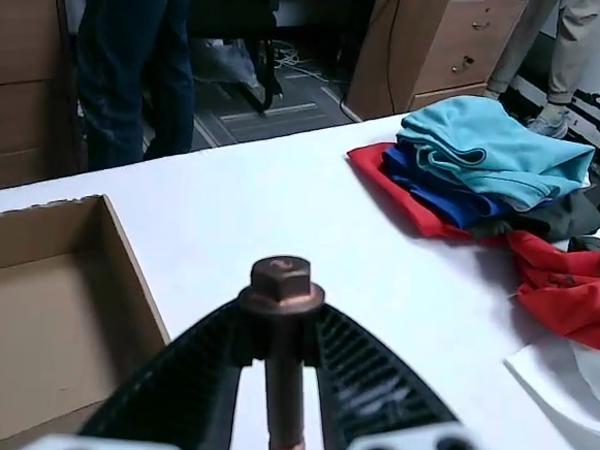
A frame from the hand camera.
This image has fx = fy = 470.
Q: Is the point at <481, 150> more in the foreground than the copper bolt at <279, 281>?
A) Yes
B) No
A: B)
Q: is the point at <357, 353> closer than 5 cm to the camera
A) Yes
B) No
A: B)
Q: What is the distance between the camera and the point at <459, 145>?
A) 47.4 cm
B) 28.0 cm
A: A)
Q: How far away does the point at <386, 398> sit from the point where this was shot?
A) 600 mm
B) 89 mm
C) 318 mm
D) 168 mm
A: B)
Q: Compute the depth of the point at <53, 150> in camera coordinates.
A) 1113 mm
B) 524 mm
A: A)
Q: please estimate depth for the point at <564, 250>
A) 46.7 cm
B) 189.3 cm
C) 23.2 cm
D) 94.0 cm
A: A)
